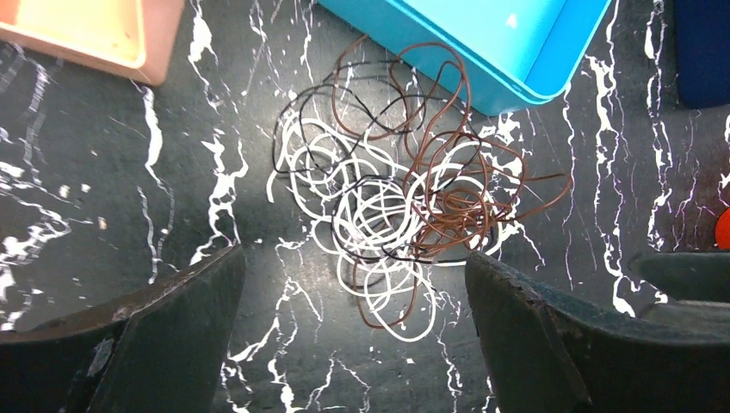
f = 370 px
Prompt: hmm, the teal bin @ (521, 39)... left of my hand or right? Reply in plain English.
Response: It's right for the teal bin @ (521, 39).

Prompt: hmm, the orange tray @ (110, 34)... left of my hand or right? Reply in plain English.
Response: It's left for the orange tray @ (110, 34).

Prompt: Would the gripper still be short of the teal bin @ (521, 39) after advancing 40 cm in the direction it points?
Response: no

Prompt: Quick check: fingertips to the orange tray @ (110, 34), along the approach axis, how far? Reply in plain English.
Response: 14.4 cm along the approach axis.

